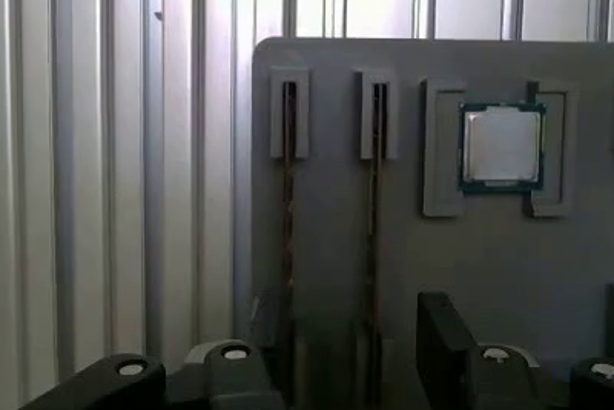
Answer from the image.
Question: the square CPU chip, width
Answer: 34 millimetres

